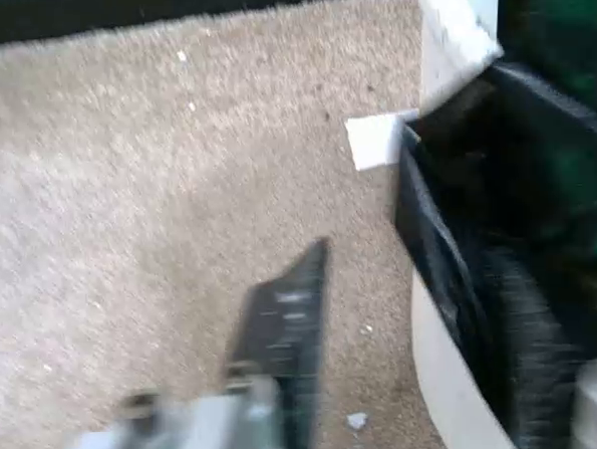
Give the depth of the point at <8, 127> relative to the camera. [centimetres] 51.3 centimetres
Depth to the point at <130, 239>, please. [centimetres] 44.2 centimetres
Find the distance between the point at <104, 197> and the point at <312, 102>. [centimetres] 20.3 centimetres
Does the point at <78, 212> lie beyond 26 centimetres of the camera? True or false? true
